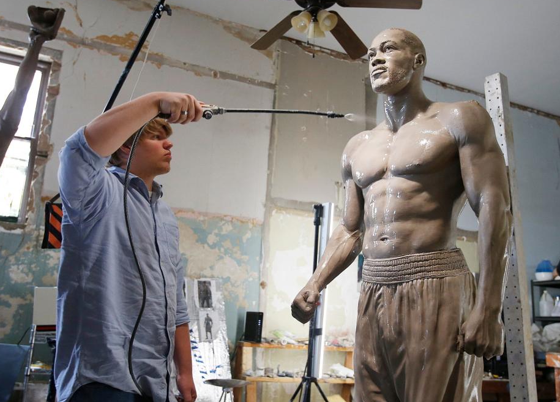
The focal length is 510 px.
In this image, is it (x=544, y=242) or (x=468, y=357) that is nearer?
(x=468, y=357)

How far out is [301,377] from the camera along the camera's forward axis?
446 cm

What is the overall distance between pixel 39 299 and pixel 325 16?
2.73m

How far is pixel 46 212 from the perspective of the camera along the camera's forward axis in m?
3.22

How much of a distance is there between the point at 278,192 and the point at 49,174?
214 centimetres

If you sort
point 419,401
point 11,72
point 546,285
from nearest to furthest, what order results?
point 419,401
point 11,72
point 546,285

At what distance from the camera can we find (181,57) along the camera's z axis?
5029 mm

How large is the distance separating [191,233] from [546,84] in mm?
4956

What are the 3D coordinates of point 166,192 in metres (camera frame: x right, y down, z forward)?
(-1.05, -0.08, 4.71)

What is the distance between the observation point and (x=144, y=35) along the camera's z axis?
202 centimetres

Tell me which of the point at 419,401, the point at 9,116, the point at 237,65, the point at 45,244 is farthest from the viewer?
the point at 237,65

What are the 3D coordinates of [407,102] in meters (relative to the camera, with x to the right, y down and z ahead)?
(0.43, -0.33, 1.71)

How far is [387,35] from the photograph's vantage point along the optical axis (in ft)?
5.61

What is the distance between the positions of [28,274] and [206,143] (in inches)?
77.4

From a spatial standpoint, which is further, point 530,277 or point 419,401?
point 530,277

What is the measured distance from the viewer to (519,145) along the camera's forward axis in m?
6.86

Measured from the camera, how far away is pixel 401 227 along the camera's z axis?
1.55 metres

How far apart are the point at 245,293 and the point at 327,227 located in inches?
43.6

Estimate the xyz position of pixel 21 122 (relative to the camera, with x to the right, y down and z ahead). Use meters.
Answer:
(-2.18, -0.66, 4.29)

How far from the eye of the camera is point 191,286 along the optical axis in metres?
4.51

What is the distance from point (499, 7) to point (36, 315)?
4942 millimetres

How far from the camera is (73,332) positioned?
1383mm

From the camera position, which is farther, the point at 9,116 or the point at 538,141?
the point at 538,141
